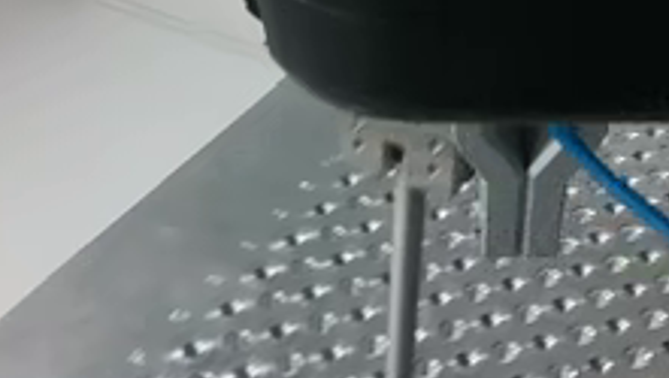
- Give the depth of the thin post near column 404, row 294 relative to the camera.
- approx. 24.7cm
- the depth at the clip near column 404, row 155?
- approx. 21.4cm
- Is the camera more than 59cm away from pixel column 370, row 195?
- no
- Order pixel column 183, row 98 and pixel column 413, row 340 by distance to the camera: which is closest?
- pixel column 413, row 340
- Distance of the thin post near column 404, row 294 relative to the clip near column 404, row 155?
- approx. 4.9cm
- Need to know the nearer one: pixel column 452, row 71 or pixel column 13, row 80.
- pixel column 452, row 71
